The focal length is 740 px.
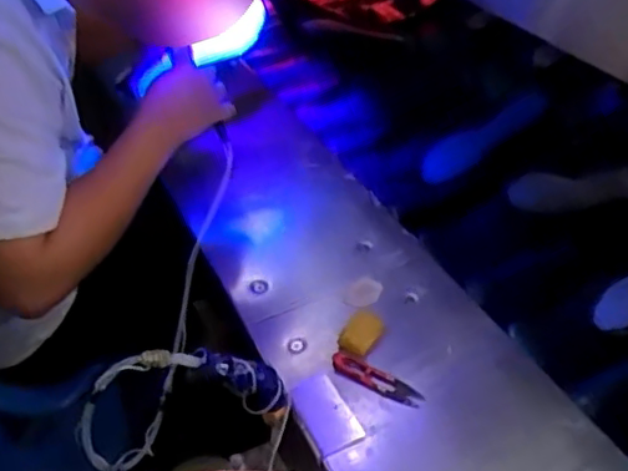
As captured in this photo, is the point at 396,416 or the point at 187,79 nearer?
the point at 396,416

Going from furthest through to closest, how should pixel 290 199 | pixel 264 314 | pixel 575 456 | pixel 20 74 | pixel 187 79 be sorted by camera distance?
pixel 290 199 > pixel 187 79 > pixel 264 314 > pixel 20 74 > pixel 575 456

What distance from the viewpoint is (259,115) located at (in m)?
1.215

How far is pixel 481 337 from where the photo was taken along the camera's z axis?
2.570 feet

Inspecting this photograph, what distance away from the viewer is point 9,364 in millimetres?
1037

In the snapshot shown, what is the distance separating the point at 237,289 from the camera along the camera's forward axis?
90.7 centimetres

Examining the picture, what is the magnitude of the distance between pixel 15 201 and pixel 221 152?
1.003 feet

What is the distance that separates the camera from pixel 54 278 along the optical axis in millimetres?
807

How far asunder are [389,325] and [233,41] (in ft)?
1.457

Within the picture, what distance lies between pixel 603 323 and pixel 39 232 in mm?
613

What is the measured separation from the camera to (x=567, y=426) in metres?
0.682

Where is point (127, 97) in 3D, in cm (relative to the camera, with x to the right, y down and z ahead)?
(-26.0, -19.3, 104.8)

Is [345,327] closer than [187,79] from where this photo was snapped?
Yes

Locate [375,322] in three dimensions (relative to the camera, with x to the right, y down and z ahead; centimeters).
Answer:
(6.7, 9.4, 81.0)

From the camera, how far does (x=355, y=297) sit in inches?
33.80

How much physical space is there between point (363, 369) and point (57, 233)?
1.135ft

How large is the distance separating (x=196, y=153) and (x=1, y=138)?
0.409 meters

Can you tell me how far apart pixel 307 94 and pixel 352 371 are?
0.729 meters

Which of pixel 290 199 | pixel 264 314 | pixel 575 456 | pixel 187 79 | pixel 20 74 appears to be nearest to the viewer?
pixel 575 456

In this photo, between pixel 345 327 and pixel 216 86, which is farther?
pixel 216 86

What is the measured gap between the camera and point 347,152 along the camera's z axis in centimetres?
119.6

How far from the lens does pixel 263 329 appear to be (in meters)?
0.840

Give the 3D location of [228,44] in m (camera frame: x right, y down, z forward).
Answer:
(-0.114, -0.256, 1.001)
